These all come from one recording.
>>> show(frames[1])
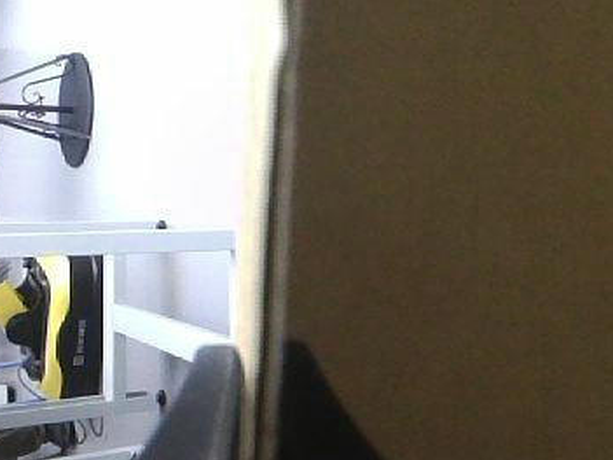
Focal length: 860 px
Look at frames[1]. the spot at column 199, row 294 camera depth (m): 2.6
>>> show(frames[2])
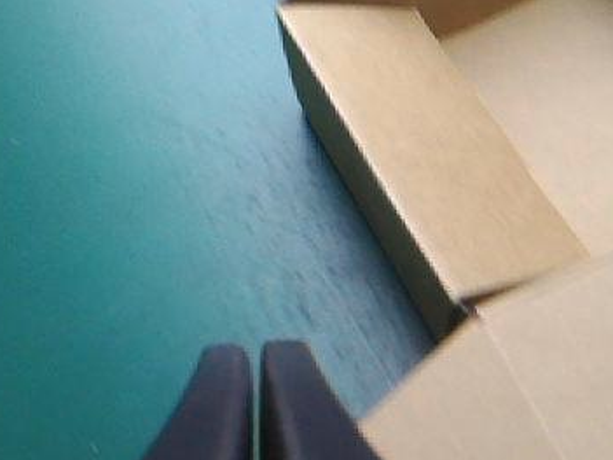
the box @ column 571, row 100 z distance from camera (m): 0.5
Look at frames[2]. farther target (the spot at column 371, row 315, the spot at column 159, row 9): spot at column 159, row 9
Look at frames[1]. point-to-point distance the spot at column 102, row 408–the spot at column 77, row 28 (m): 1.5
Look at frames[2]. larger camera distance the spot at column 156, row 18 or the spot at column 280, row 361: spot at column 156, row 18
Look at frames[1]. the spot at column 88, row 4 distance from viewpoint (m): 3.2
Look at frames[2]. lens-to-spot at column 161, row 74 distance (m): 0.5
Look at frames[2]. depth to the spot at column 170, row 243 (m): 0.5
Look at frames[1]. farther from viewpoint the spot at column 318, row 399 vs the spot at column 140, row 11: spot at column 140, row 11
